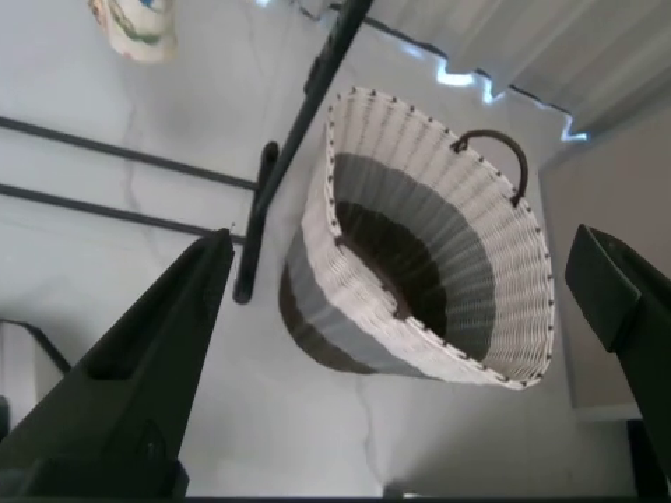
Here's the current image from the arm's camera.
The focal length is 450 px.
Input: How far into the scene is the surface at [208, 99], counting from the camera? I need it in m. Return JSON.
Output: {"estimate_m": 1.145}
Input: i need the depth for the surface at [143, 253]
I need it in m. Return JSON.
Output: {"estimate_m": 0.959}
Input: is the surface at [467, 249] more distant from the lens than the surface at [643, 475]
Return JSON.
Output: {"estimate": false}
